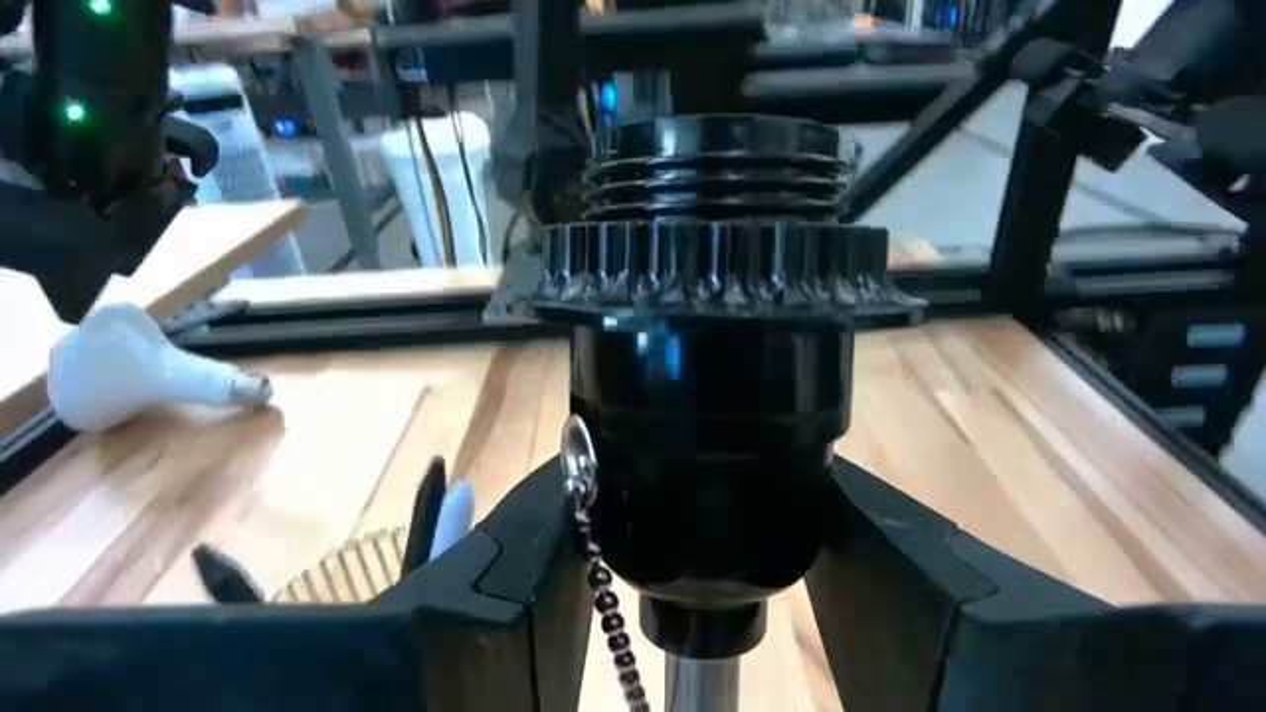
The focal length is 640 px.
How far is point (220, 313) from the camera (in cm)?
57.6
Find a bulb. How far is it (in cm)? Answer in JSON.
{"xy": [121, 372], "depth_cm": 44.1}
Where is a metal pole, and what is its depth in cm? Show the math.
Location: (701, 681)
Edges: (668, 683), (737, 686)
Size in the image = √((737 - 668)² + (686 - 683)²) = 69 px
Actual size ≈ 1.1 cm
Depth = focal length · actual size / size in the image = 640 · 1.1 / 69 = 10.2 cm
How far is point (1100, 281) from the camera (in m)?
0.54
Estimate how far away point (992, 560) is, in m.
0.07
